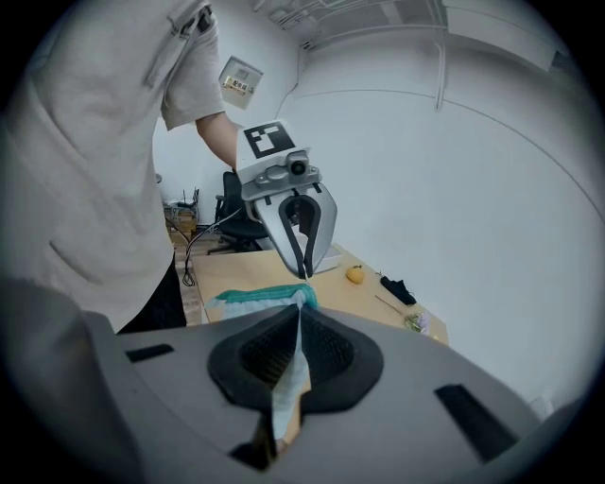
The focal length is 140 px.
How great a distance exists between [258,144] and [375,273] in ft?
3.335

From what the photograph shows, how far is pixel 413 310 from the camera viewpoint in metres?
0.642

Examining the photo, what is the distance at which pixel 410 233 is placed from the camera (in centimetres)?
78.9

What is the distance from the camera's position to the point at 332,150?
1147 millimetres

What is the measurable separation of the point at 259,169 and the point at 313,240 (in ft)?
0.348

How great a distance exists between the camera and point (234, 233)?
1.326 metres

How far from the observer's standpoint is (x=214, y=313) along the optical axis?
298 millimetres

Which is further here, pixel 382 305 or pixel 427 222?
pixel 427 222

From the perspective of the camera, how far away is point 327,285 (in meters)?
0.598

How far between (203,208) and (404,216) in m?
2.315

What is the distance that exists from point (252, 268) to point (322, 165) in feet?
3.652

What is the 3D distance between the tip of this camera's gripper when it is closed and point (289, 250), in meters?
0.052

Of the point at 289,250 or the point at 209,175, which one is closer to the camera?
the point at 289,250

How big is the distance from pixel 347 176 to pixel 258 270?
0.984m

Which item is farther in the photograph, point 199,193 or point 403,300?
point 199,193

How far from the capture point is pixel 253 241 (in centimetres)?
180.5

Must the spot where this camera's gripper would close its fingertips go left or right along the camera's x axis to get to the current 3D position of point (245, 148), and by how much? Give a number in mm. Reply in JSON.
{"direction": "left", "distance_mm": 60}

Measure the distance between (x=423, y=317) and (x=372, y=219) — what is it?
2.241 feet

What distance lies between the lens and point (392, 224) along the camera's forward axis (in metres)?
0.864

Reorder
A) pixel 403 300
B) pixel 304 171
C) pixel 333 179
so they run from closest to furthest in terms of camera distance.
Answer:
pixel 304 171
pixel 403 300
pixel 333 179

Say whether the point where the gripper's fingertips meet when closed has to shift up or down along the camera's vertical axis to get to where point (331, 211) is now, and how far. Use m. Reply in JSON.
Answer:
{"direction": "up", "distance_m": 0.083}

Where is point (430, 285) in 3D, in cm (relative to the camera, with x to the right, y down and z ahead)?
(81.6, 30.8, 70.0)

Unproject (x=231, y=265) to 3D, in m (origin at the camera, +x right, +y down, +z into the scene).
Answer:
(-0.254, 0.098, 0.474)

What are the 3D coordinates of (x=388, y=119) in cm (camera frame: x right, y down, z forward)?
(65.8, -90.8, 80.7)

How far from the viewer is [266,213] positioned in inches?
6.15

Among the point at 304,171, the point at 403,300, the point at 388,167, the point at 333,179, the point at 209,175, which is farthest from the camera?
the point at 209,175

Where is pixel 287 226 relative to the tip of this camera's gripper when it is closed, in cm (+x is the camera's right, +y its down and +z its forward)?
(-0.8, -6.5, 4.4)
